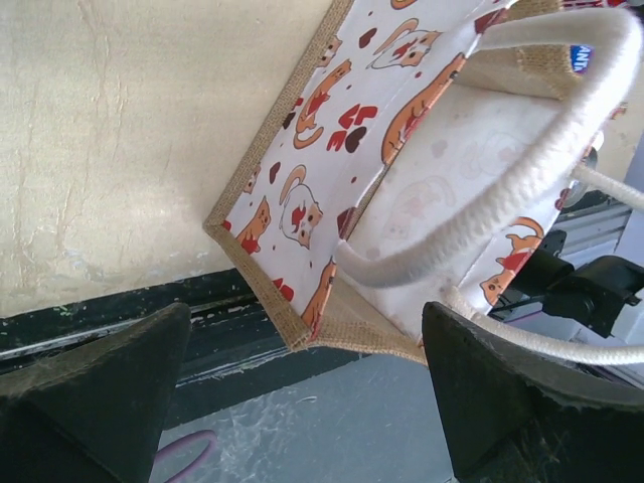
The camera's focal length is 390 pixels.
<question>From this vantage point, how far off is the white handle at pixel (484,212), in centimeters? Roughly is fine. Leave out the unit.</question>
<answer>9</answer>
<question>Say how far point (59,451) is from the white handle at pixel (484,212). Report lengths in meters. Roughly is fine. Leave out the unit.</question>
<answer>0.10</answer>
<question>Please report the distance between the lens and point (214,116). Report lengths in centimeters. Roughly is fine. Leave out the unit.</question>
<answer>27</answer>
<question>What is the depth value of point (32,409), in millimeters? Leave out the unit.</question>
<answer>68</answer>
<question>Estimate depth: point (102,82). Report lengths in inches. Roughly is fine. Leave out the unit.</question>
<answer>9</answer>
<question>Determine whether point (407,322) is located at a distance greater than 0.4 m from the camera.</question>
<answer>no</answer>
